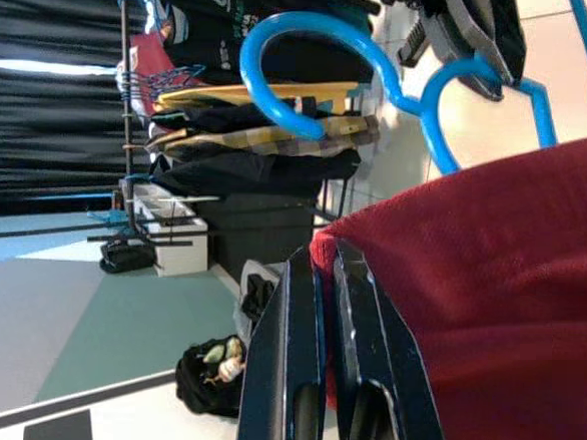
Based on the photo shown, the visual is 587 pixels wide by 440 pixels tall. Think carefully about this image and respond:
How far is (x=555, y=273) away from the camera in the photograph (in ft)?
0.38

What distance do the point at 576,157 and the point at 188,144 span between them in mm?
1046

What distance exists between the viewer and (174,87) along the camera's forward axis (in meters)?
1.10

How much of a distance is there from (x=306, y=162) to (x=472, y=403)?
1.15 m

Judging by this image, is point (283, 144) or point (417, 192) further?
point (283, 144)

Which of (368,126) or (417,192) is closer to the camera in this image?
(417,192)

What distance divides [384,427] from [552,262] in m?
0.08

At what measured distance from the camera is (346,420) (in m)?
0.07

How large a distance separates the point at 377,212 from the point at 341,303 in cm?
3.8

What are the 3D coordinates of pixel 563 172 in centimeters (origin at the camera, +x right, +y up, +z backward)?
(8.3, 1.4, -12.2)

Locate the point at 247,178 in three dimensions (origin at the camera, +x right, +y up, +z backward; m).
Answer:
(-0.130, 0.117, -1.153)

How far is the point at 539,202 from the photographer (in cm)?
12.0

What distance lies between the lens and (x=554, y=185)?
0.12 m

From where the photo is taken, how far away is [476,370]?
0.10m

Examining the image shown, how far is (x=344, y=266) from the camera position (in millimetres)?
88

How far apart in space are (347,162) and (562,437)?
1221mm

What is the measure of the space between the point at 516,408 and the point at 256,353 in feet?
0.21

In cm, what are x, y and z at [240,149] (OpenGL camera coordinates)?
(-14.7, 19.6, -113.0)

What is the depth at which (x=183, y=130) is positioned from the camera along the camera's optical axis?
3.618ft

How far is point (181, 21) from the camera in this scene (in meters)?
1.03

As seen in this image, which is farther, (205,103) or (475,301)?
(205,103)
